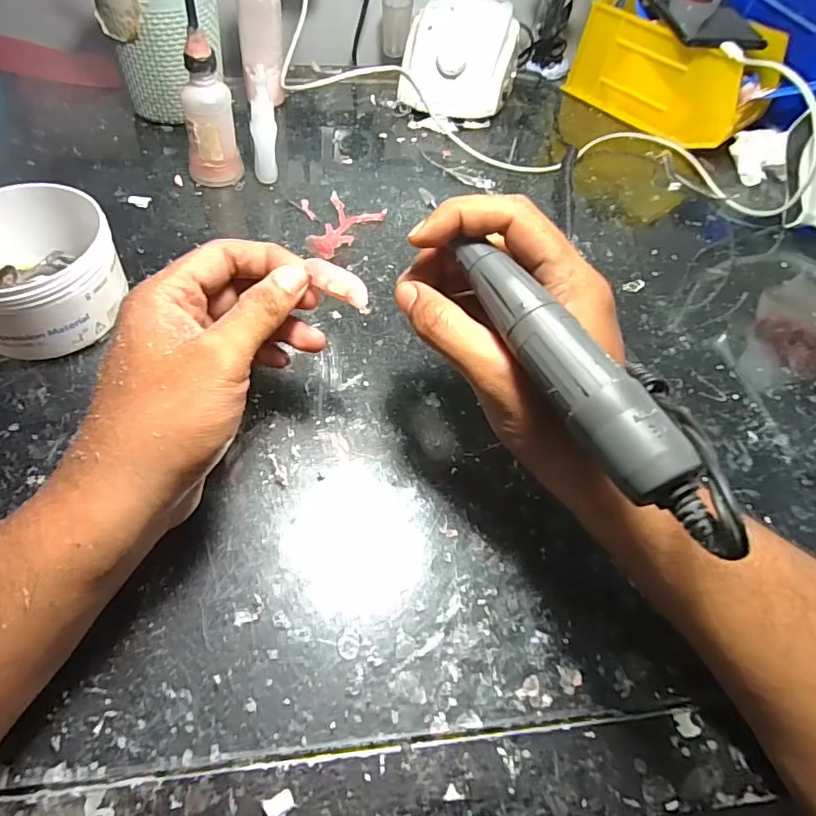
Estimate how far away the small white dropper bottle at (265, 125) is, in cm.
41.1
